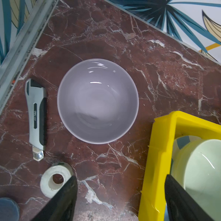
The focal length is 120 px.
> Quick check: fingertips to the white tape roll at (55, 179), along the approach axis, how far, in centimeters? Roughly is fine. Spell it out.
Eleven centimetres.
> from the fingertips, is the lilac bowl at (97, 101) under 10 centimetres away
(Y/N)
N.
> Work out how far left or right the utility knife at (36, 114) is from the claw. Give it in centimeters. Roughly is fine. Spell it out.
Left seventeen centimetres.
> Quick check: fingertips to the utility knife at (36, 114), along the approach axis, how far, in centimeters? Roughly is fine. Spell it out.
Sixteen centimetres.
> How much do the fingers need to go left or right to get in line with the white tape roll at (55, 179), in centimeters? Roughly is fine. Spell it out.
Left thirteen centimetres.
